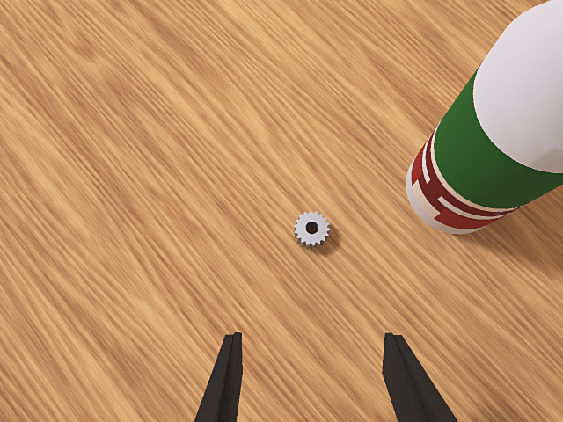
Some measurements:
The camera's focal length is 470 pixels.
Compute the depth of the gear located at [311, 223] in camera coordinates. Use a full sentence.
The camera sees the gear located at [311, 223] at a depth of 11.4 in.
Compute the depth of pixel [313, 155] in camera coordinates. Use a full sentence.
The camera sees pixel [313, 155] at a depth of 12.3 in.
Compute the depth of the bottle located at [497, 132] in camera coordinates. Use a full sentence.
The camera sees the bottle located at [497, 132] at a depth of 7.1 in.
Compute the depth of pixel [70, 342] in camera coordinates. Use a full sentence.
The camera sees pixel [70, 342] at a depth of 11.3 in.
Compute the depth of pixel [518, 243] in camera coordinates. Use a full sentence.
The camera sees pixel [518, 243] at a depth of 11.6 in.
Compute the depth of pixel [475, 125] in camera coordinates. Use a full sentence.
The camera sees pixel [475, 125] at a depth of 7.6 in.
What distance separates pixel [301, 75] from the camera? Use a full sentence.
From where the picture was taken, pixel [301, 75] is about 12.9 in away.
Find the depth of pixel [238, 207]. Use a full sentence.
The z-distance from the camera to pixel [238, 207] is 12.0 in.
